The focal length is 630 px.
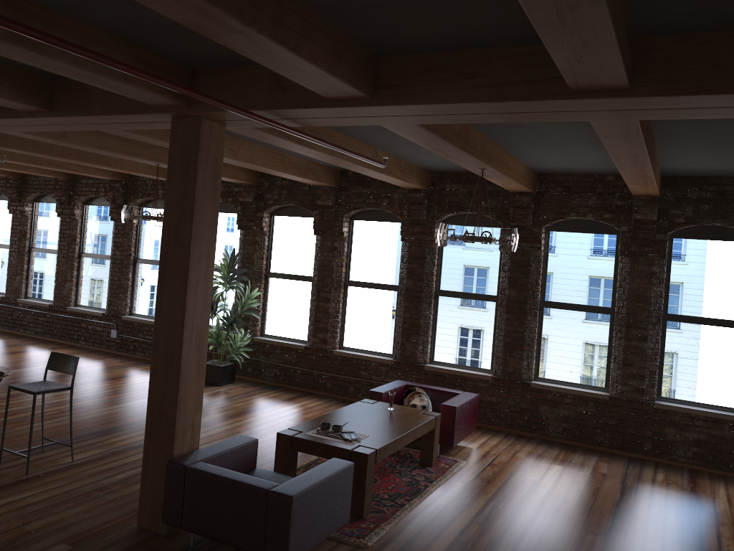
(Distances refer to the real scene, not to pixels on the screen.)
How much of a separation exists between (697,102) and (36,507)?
5357 mm

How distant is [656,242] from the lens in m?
7.60

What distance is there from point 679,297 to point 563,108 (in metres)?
5.08

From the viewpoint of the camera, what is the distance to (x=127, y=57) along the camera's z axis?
13.2 ft

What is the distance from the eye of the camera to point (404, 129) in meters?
4.74

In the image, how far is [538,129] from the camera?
560 cm

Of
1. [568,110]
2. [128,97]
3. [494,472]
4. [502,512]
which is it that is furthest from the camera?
[494,472]

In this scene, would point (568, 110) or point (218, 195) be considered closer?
point (568, 110)

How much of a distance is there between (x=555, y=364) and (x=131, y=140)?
19.9ft

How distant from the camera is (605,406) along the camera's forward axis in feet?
25.6

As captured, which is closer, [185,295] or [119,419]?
[185,295]

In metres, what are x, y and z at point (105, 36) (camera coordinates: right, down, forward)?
(-1.59, -1.27, 3.87)

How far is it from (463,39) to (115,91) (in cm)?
235

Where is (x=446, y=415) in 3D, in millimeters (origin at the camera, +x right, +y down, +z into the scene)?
(874, 1854, 6946)

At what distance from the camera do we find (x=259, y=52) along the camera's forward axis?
314cm

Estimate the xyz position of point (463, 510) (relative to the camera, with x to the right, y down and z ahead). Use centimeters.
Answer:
(85, 232, 557)

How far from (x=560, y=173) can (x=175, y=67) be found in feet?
17.3

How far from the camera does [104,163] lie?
9261 mm

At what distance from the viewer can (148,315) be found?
451 inches

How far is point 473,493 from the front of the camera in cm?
599

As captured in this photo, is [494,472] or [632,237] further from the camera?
[632,237]

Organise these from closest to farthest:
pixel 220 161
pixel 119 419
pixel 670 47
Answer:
pixel 670 47, pixel 220 161, pixel 119 419

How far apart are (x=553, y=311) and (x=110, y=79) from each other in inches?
245
